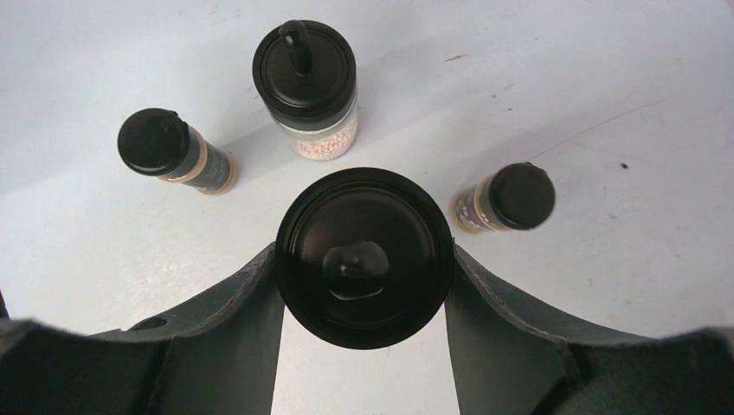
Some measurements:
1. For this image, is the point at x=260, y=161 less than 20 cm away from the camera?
No.
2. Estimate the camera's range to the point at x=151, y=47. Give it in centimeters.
About 32.9 cm.
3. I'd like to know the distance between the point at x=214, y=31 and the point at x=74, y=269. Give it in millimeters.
About 237 mm.
